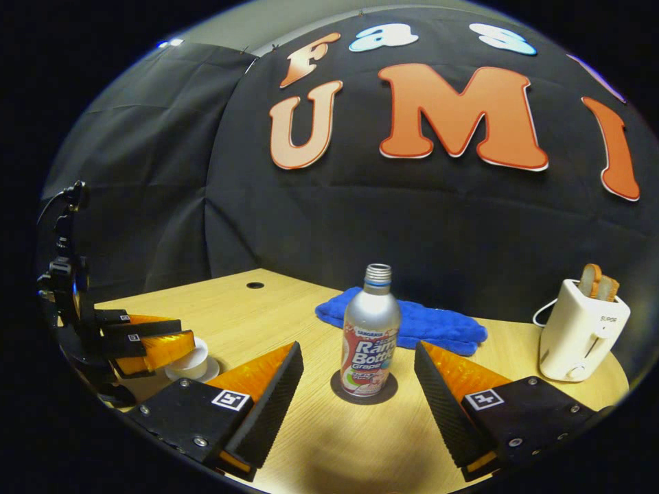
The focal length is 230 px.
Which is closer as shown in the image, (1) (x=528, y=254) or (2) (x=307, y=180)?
(1) (x=528, y=254)

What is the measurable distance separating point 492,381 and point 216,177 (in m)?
1.088

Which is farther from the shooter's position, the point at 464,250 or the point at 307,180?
the point at 307,180

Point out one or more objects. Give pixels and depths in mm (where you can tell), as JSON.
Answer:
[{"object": "desk", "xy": [355, 439]}, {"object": "dark round coaster", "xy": [365, 400], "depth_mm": 230}, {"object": "white teacup lid", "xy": [190, 363], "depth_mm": 203}, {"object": "folded blue towel", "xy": [423, 322], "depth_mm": 424}, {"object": "white toaster", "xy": [581, 333]}, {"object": "water bottle", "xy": [368, 333]}]

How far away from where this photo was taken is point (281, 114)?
0.602m

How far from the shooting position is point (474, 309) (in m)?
0.420

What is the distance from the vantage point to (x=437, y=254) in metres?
0.436

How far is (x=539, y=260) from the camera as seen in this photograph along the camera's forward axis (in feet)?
0.978

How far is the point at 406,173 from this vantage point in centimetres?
42.5

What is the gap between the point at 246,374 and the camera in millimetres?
95

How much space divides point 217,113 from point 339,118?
2.564ft

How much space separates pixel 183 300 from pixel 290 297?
0.313 m

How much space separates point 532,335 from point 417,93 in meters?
0.689

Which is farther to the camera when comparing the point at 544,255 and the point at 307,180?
the point at 307,180

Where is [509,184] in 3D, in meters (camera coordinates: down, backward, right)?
(-0.142, -0.303, 0.336)

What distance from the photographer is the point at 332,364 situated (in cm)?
31.5

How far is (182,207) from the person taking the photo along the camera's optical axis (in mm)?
800

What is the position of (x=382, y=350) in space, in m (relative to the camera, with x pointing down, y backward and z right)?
(0.126, -0.209, 0.054)
